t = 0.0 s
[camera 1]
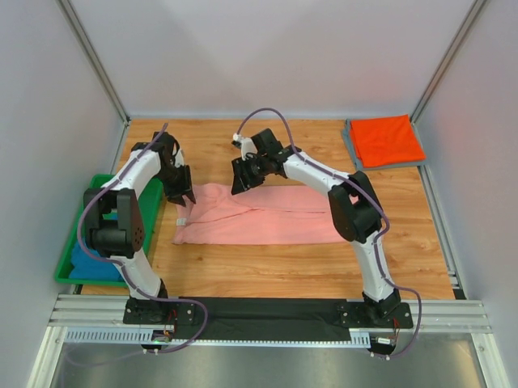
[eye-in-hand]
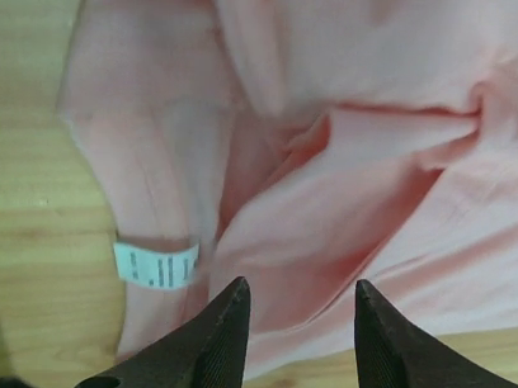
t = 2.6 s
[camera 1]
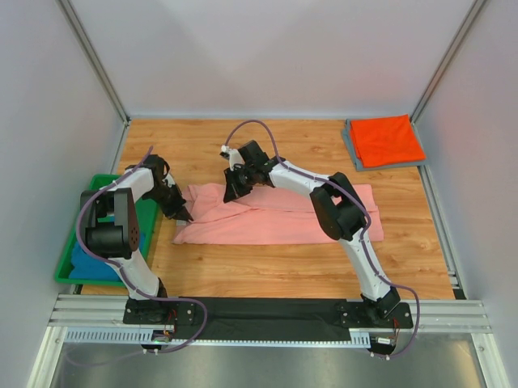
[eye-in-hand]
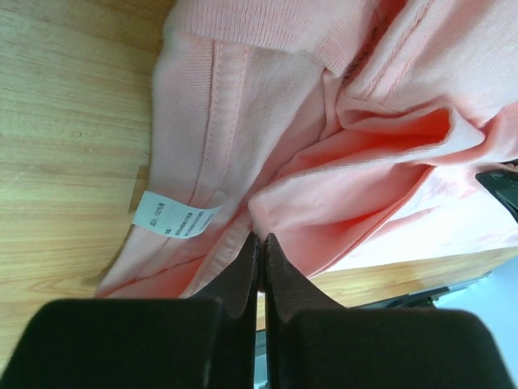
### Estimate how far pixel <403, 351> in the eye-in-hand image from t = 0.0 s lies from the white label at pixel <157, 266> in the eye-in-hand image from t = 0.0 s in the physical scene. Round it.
14 cm.

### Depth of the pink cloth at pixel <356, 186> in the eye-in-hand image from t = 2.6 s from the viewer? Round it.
15 cm.

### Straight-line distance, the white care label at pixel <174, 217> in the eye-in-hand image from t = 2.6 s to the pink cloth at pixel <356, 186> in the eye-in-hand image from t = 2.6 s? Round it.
9 cm.

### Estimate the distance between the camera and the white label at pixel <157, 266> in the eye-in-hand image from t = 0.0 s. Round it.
21 cm.

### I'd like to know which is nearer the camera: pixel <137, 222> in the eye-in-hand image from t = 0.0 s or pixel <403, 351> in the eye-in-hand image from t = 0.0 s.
Pixel <403, 351> in the eye-in-hand image from t = 0.0 s.

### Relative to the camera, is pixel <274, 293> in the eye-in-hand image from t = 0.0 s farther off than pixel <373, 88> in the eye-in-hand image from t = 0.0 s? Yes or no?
Yes.

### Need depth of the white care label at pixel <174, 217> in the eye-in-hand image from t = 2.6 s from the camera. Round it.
13 cm.

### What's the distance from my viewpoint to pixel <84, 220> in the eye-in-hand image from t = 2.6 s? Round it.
13 cm.

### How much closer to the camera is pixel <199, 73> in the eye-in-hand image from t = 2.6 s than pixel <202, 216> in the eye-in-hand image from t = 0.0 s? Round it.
11 cm.

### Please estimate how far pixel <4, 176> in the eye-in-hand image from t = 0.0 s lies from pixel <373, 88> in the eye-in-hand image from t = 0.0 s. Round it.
13 cm.

